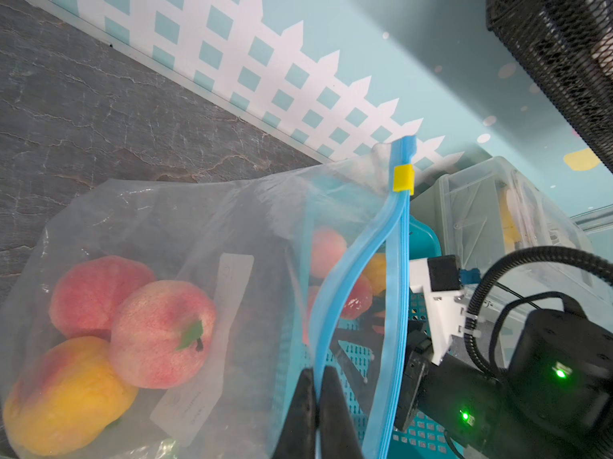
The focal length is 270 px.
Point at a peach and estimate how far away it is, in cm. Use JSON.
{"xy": [98, 282], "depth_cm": 25.3}
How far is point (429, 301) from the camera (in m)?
0.24
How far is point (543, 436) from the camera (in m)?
0.17
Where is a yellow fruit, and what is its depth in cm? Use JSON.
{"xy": [69, 396], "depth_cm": 20.5}
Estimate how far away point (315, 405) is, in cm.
8.0
